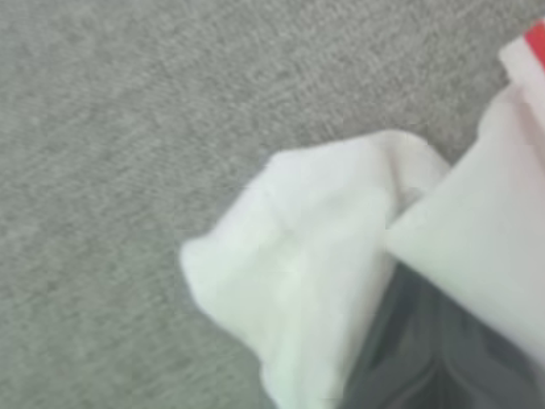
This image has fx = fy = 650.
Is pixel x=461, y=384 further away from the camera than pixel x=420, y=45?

no

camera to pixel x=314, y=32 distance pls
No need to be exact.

0.11m

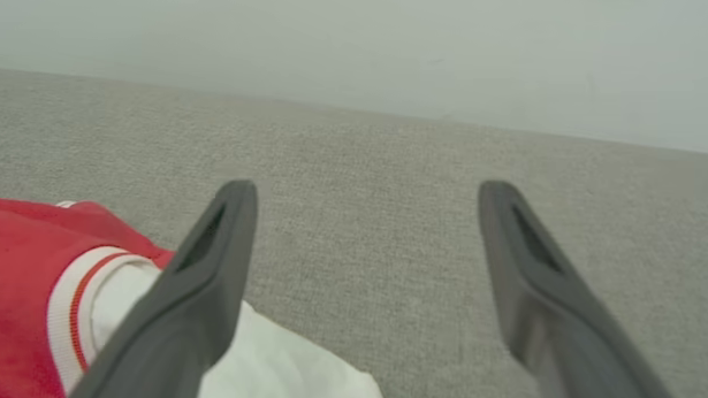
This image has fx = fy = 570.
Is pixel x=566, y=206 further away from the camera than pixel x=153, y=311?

yes

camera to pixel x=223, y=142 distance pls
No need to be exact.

0.37m

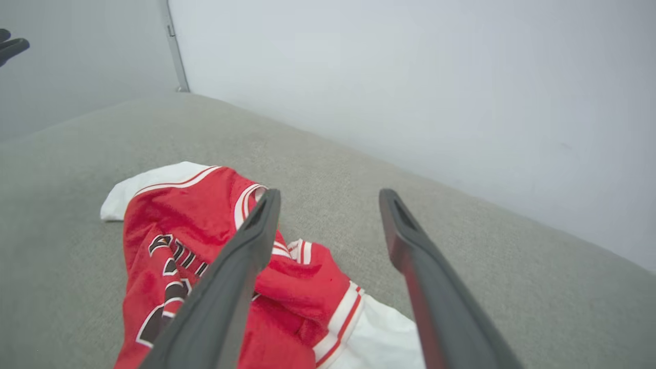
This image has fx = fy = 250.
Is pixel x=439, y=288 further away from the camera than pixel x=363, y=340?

no

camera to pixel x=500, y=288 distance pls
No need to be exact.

0.27m

